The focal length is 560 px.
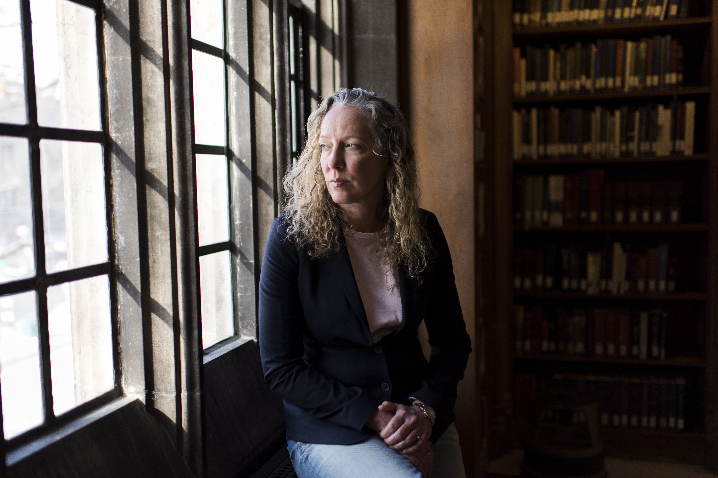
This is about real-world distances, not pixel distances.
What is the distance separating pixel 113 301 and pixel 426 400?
0.81m

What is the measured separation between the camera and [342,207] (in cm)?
151

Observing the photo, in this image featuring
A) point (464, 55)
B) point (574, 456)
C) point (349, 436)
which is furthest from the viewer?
point (574, 456)

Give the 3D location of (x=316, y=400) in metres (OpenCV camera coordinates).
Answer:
(-0.10, 0.38, 1.32)

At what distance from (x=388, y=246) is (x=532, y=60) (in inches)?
95.4

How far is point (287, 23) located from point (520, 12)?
2.00 metres

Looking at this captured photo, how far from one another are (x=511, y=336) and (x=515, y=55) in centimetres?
173

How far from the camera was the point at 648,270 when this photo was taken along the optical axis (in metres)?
3.36

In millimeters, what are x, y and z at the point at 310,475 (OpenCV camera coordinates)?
(-113, 554, 1308)

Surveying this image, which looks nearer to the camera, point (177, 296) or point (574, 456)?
point (177, 296)

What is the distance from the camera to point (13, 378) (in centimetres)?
111

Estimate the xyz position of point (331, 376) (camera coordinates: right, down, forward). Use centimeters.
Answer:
(-7, 35, 140)

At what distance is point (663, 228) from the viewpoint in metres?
3.28

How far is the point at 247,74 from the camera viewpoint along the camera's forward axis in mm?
1781

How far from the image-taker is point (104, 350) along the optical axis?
134 centimetres

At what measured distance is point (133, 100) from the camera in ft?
4.31

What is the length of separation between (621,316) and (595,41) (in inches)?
66.8

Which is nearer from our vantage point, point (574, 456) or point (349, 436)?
point (349, 436)

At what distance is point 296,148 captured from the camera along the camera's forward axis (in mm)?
2135

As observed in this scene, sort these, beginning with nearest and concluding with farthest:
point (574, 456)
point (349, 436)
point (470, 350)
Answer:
point (349, 436) < point (470, 350) < point (574, 456)

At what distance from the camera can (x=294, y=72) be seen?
7.13 ft

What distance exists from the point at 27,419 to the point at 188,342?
37cm
